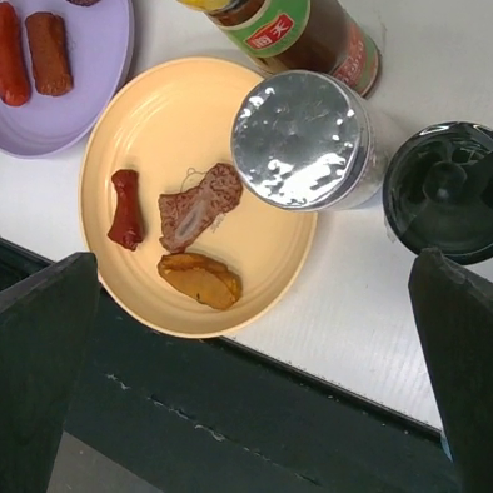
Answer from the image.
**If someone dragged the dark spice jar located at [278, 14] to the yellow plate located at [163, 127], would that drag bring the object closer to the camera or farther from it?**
farther

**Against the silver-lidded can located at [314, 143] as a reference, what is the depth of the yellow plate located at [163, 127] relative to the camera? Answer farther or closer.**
farther

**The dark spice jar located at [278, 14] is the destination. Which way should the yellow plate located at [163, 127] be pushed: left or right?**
right

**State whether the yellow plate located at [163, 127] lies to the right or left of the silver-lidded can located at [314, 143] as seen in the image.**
left

